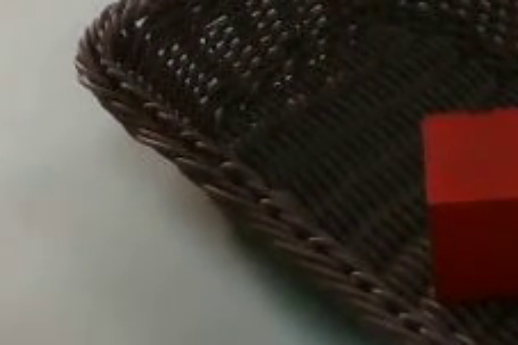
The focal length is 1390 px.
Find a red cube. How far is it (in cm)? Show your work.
Location: (491, 163)
Edge pixels: (490, 112), (505, 296)
Size in the image = sqrt((505 - 490)**2 + (296 - 112)**2) = 185 px
Real size ~ 6.7 cm
Distance = focal length * real size / size in the image = 1390 * 6.7 / 185 = 50.3 cm
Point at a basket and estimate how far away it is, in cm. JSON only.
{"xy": [284, 65], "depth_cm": 60.8}
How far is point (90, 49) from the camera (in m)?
0.554
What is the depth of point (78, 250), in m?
0.560
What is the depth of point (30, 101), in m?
0.625
